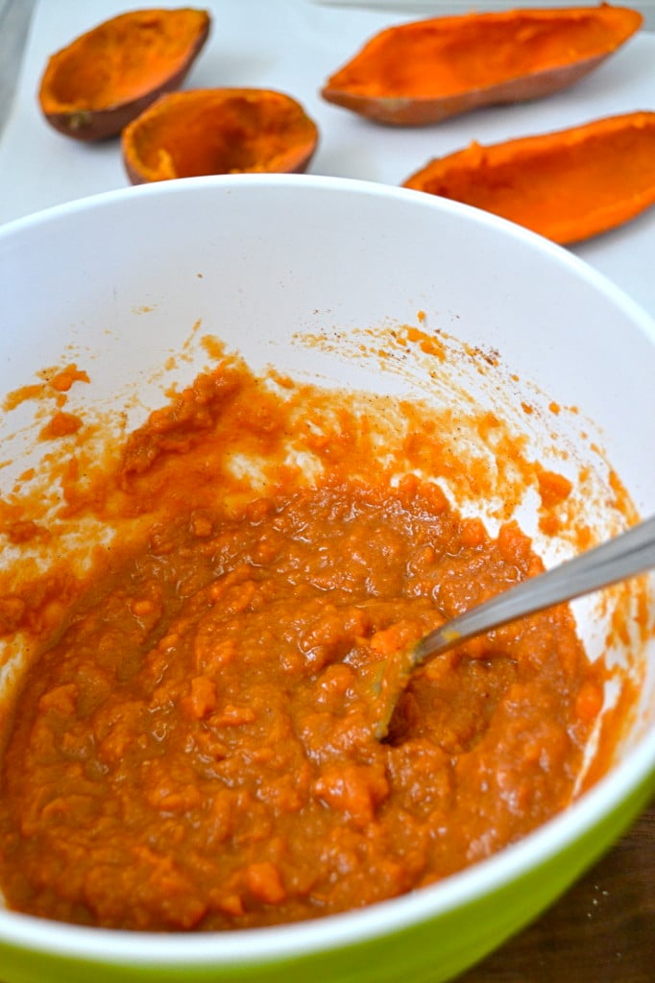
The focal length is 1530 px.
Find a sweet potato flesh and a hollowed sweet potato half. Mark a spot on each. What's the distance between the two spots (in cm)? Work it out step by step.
Sweet potato flesh: pixel (480, 50), depth ≈ 81.7 cm
Hollowed sweet potato half: pixel (218, 135), depth ≈ 78.5 cm
Difference across the image ≈ 14.7 cm
Depth difference = 81.7 − 78.5 = 3.2 cm
Straight-line distance = √(difference across the image² + depth difference²) = √(14.7² + 3.2²) = 15.0 cm
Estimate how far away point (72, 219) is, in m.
0.600
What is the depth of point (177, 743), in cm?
58.7
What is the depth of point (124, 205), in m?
0.603
